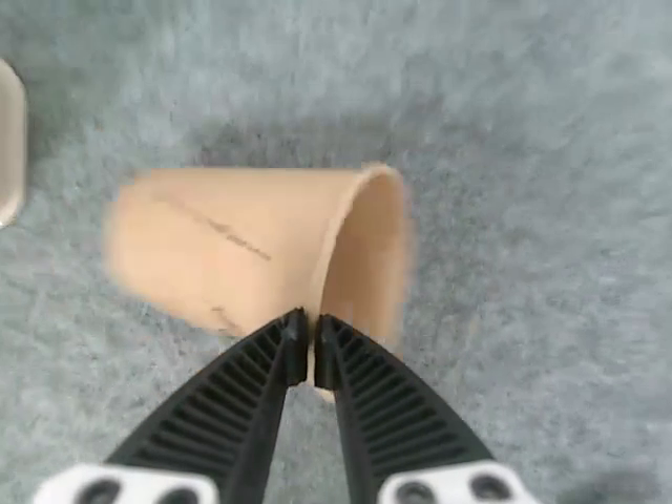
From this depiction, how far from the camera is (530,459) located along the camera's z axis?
24.5 centimetres

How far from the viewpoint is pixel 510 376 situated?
240 mm

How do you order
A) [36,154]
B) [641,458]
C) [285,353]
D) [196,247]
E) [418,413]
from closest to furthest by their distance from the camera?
[418,413]
[285,353]
[196,247]
[36,154]
[641,458]

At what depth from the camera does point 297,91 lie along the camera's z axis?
0.217 meters

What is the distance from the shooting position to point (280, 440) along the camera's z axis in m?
0.226

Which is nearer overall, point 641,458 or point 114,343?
point 114,343

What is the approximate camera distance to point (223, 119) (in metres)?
0.213

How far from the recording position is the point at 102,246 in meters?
0.210

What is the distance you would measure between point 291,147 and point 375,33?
6.5 centimetres

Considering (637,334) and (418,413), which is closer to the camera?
(418,413)

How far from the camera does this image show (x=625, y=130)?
0.239 metres

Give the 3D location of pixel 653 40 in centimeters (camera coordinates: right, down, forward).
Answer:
(15.4, -10.7, 23.7)

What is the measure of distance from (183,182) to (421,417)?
12.9 cm

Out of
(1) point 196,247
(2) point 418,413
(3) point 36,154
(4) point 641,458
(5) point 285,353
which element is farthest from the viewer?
(4) point 641,458

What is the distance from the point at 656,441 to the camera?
0.835ft

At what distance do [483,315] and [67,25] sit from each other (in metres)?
0.229

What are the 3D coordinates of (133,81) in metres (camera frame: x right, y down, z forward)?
(-0.093, -0.075, 0.207)

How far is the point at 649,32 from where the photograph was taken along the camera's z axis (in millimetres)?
237

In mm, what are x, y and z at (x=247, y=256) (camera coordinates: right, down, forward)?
(-33, 1, 155)

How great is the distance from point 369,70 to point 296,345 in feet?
0.486

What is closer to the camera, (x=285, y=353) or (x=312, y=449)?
(x=285, y=353)

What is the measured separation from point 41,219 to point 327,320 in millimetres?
151

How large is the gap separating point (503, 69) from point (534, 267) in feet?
0.320
